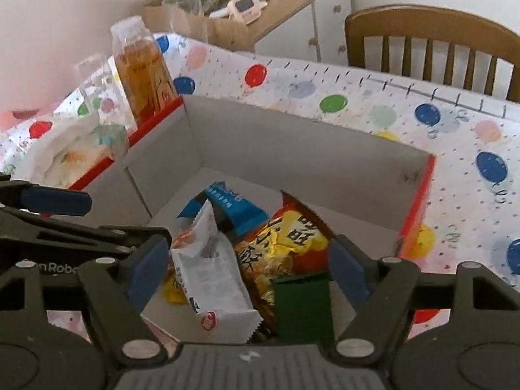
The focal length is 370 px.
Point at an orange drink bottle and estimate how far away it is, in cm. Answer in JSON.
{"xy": [143, 74], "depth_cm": 44.2}
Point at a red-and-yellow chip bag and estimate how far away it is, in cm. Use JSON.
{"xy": [287, 244], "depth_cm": 27.6}
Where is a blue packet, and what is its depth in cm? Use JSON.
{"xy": [226, 203], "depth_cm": 35.2}
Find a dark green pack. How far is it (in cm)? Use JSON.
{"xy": [302, 305], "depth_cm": 24.7}
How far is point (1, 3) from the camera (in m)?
0.557
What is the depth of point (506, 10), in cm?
81.0
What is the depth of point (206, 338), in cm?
28.4
